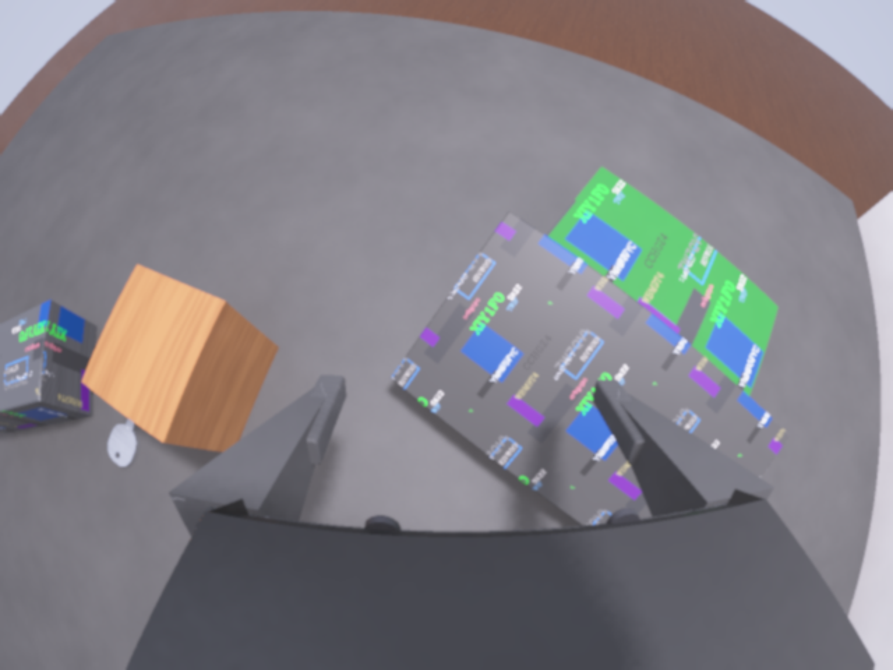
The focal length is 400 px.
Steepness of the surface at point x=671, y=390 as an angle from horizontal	23°
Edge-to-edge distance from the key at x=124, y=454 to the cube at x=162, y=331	6 mm
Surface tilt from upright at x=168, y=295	90°
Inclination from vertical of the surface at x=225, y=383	0°
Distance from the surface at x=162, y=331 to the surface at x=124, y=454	95 mm
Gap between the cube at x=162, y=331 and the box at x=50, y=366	53 mm
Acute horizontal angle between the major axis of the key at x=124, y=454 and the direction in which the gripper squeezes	68°
